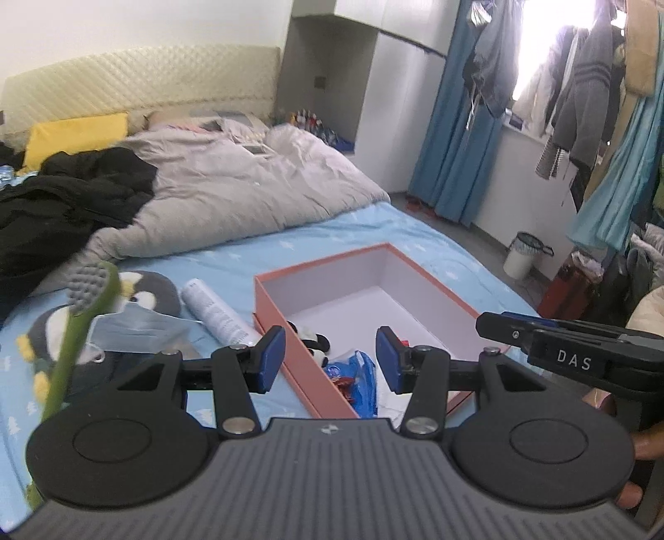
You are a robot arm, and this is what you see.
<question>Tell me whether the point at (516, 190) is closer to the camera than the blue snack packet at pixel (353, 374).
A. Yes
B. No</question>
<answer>B</answer>
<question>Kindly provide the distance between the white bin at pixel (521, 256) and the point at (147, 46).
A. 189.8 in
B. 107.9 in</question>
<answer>B</answer>
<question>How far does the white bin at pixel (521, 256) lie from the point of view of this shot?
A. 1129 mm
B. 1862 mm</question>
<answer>B</answer>
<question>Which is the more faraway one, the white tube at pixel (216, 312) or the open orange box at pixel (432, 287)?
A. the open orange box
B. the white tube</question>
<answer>A</answer>
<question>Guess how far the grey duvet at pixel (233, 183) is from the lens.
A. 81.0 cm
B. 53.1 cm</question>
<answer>A</answer>
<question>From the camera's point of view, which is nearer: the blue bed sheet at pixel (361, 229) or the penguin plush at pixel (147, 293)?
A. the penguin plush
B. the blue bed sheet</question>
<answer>A</answer>
